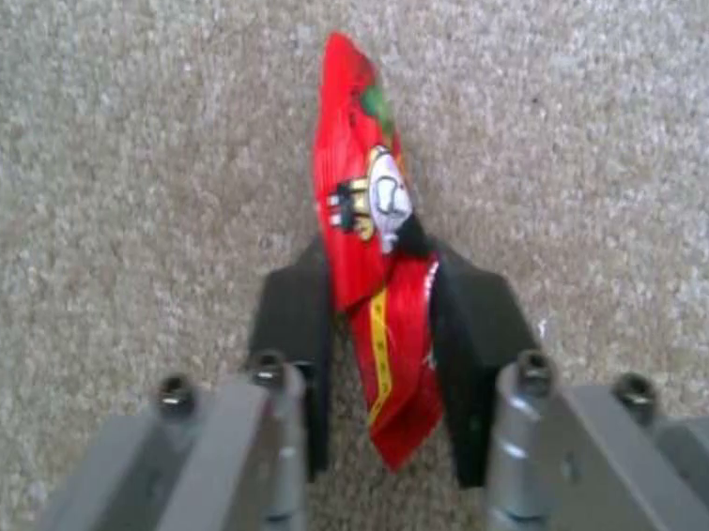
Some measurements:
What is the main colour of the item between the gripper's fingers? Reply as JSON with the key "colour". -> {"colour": "red"}
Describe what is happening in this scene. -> A gripper with two dark fingers is positioned around a crumpled, shiny wrapper with a cartoon figure printed on it. Beneath them is a plain, speckled surface that looks like carpet.
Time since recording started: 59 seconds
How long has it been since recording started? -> It has been 59 seconds since recording started.
Find the depth of the red snack wrapper @ column 366, row 207. Report lengths in millimeters. -> approximately 108 millimeters
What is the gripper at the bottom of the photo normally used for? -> It is used for grasping and holding objects so they can be picked up or moved.
